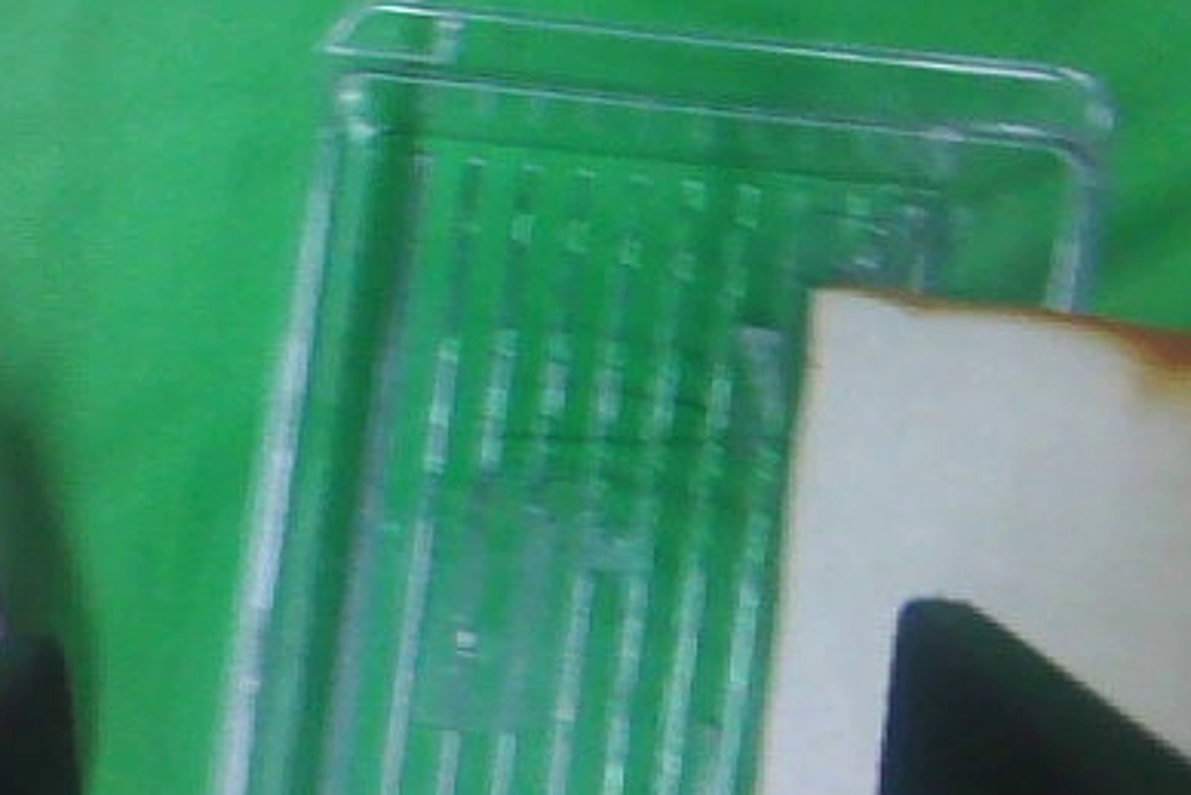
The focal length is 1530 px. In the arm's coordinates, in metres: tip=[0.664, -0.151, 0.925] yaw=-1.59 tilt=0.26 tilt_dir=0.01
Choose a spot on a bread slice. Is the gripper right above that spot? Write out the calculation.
Bread slice: pixel (1171, 508)
Where the gripper would land: (444, 391)
Offset right in the picture ~ 0.089 m
Offset up in the picture ~ 0.003 m
Picture right, in the arm's axes = (cos(yaw), sin(yaw)) = (cos(-1.59), sin(-1.59)) = (-0.019, -1.000)
Picture up, in the arm's axes = (-sin(yaw), cos(yaw)) = (1.000, -0.019)
Move = offset right * picture right + offset up * picture up = 0.089 * (-0.019, -1.000) + 0.003 * (1.000, -0.019) = (0.001, -0.089) m
Goal = tip + move = (0.664, -0.151) + (0.001, -0.089) = (0.665, -0.240) m
Distance to move = sqrt(0.001**2 + (-0.089)**2) = 0.089 m
Lined up (within 0.02 m)? 0.089 >= 0.02, so no
